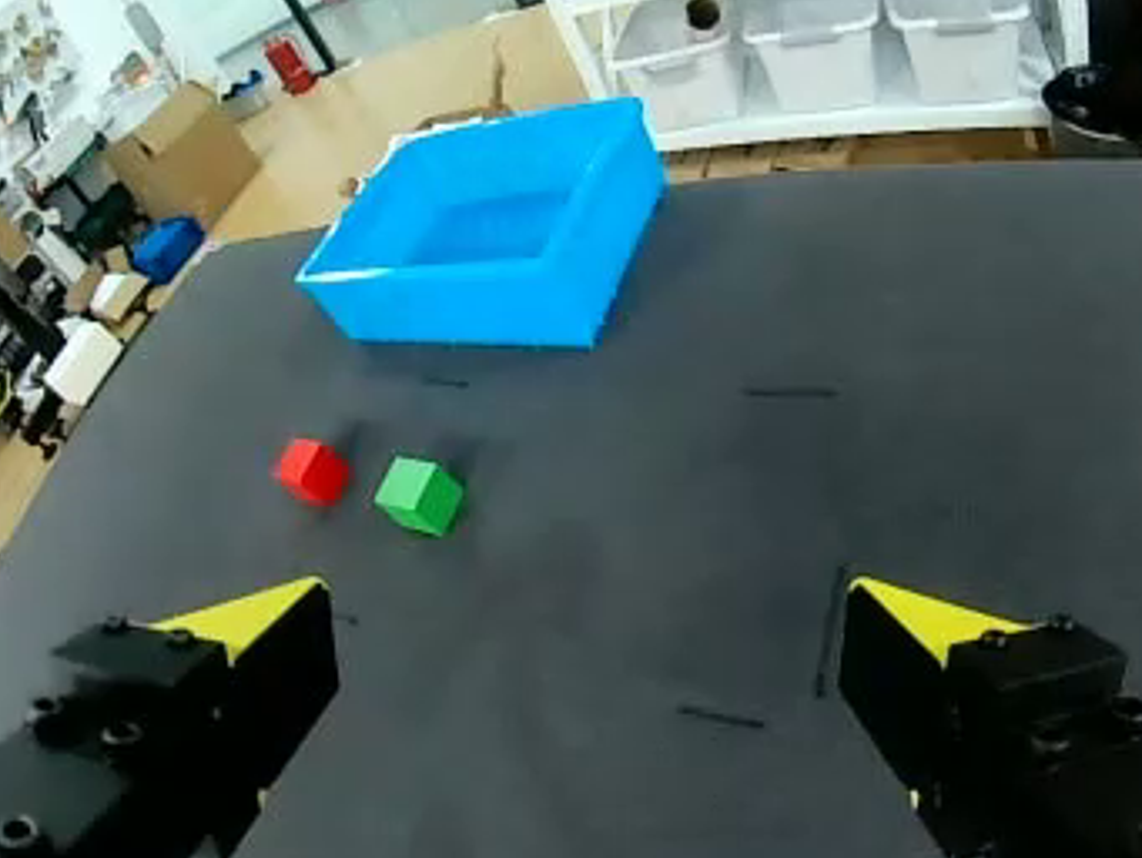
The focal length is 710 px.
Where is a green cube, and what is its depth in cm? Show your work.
Pixel: (423, 497)
Edges: (386, 478), (458, 514)
Size in the image = √((458 - 386)² + (514 - 478)²) = 80 px
Actual size ≈ 4.3 cm
Distance from the camera = focal length · actual size / size in the image = 710 · 4.3 / 80 = 38.2 cm
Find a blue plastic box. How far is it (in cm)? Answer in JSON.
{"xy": [490, 232], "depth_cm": 54.3}
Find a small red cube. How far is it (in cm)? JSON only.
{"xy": [309, 467], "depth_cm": 40.1}
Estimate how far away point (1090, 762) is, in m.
0.05
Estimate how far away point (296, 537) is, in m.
0.40
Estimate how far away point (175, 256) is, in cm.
295.3
